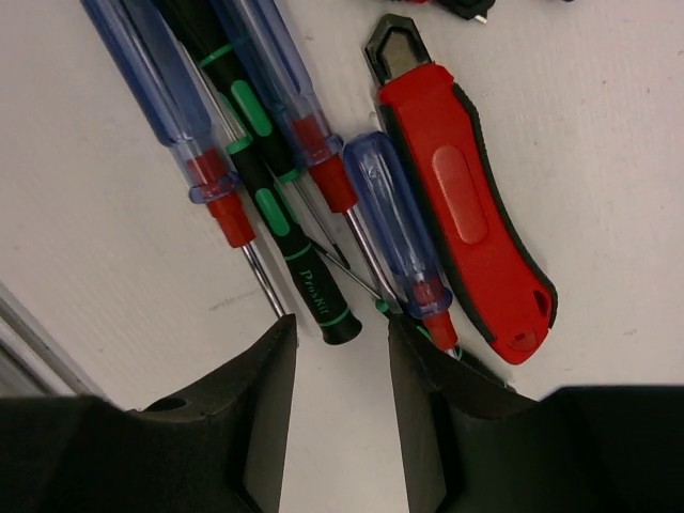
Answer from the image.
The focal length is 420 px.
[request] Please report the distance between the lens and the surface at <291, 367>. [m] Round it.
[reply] Around 0.14 m
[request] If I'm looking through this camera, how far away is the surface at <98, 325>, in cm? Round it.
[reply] Around 19 cm
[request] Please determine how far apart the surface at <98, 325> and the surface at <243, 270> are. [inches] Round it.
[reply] Around 3 in
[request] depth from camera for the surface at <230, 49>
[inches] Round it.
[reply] Around 5 in
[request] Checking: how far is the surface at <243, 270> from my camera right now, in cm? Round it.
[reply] Around 19 cm
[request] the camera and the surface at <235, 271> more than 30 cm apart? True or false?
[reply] False
